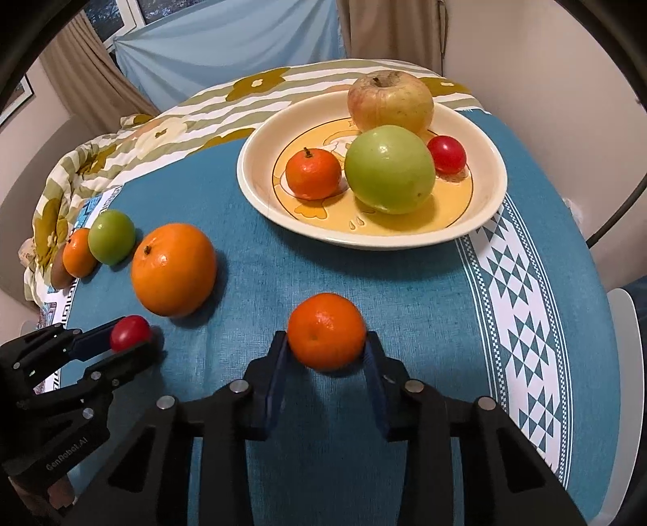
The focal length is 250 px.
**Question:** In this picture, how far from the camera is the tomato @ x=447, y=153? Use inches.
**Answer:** 5.9 inches.

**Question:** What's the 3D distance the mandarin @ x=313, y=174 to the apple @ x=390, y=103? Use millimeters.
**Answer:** 80 millimeters.

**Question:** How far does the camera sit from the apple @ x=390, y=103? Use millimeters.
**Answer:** 143 millimeters.

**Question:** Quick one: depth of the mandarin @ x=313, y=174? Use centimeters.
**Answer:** 14.8 centimeters.

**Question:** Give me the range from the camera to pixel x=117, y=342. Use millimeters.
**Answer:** 111 millimeters.

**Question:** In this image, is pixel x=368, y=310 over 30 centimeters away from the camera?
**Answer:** No.

